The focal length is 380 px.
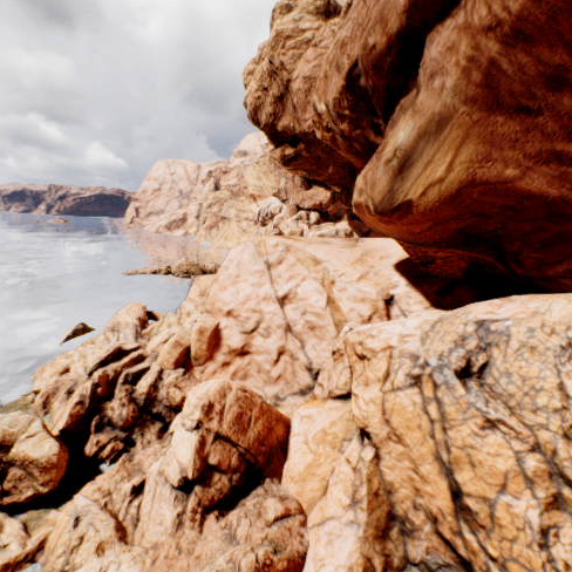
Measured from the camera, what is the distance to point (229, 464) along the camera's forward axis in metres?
12.0

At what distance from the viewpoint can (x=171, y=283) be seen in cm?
5461

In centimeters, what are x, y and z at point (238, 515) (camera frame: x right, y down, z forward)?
(-145, 675, 1112)

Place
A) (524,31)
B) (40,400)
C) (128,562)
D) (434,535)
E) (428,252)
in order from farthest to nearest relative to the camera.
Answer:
(40,400)
(428,252)
(128,562)
(434,535)
(524,31)

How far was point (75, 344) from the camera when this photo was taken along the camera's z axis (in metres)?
30.3

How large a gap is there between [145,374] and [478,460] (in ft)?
45.5

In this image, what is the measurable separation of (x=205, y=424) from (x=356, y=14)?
14.2 meters

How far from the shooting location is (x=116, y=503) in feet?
42.5

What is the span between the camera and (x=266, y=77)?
145ft

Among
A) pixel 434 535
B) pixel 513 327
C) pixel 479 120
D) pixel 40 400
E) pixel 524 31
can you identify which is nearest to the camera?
pixel 524 31

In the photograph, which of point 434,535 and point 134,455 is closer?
point 434,535

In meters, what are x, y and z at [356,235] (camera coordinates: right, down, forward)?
(14.45, -10.79, 80.29)

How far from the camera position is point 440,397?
9573mm

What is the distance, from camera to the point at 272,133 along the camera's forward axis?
156ft

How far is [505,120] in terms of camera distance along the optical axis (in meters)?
8.13

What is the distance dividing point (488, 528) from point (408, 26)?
1157cm

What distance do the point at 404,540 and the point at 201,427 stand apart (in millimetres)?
6635

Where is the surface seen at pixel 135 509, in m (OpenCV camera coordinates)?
(-5.19, 7.62, 12.53)

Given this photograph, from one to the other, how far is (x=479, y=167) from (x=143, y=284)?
50.5 metres

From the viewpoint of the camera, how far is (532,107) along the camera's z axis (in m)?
7.72

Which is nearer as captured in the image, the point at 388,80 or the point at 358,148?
the point at 388,80

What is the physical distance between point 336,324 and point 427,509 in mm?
6944
